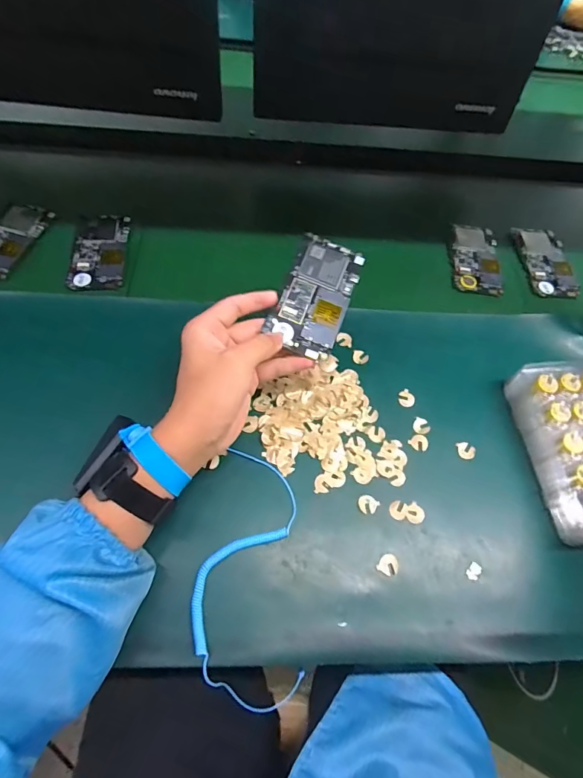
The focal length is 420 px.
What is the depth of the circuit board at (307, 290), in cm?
40.3
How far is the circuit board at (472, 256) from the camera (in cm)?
56.7
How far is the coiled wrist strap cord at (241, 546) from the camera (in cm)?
36.1
